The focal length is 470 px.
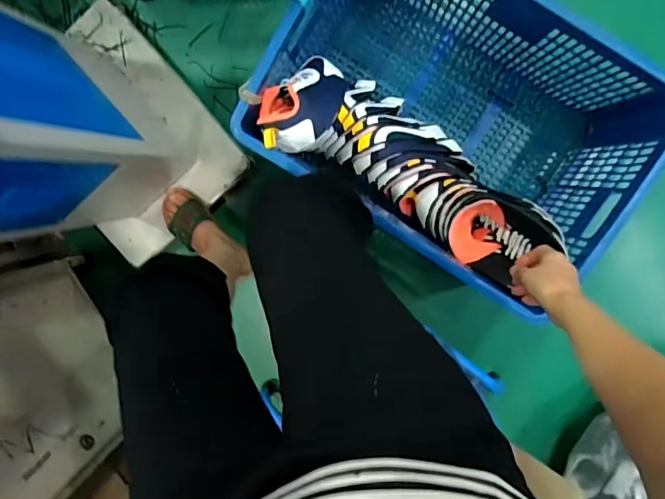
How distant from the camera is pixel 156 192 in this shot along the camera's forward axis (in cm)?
98.7

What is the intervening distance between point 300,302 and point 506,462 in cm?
24.9

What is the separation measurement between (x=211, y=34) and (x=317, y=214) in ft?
2.315

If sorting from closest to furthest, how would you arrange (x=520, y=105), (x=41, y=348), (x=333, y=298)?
(x=333, y=298)
(x=41, y=348)
(x=520, y=105)

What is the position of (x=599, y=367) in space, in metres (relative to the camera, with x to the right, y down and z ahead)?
(0.231, 0.102, 0.406)

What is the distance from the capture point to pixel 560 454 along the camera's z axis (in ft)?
3.335

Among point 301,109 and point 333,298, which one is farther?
point 301,109

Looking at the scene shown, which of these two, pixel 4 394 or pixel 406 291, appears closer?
pixel 4 394

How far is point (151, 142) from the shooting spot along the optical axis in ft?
3.204

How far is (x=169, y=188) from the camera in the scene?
0.979m

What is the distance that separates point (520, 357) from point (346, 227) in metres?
0.700

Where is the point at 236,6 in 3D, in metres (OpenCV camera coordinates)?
(-0.205, -0.520, 1.003)

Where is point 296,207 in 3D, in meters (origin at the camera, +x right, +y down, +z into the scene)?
(-0.039, -0.044, 0.498)

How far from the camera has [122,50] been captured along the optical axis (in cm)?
96.8

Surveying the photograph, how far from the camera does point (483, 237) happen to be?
0.917 meters

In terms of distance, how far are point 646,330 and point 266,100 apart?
70.87 inches

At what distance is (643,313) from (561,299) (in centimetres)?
168.7

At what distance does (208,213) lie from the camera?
991mm

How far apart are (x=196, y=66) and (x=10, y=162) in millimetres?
594

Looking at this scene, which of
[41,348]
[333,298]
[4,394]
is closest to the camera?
[333,298]

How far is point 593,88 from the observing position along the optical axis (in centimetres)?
81.7

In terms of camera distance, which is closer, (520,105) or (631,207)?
(631,207)

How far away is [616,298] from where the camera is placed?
74.89 inches
